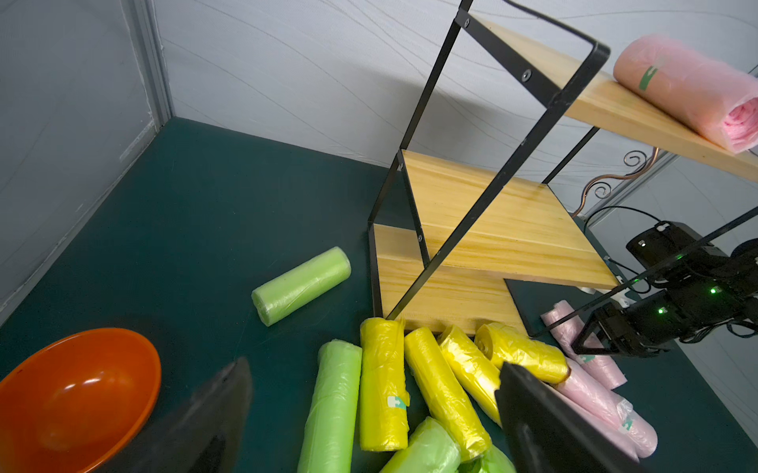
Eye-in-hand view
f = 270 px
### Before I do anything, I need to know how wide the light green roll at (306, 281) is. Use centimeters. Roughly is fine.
5 cm

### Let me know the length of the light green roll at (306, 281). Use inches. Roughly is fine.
5 in

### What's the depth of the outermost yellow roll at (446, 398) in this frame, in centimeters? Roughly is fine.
32 cm

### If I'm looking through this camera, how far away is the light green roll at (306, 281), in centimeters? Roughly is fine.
37 cm

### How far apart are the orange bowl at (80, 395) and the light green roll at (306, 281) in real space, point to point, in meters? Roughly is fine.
0.23 m

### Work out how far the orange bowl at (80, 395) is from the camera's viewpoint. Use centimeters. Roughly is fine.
25 cm

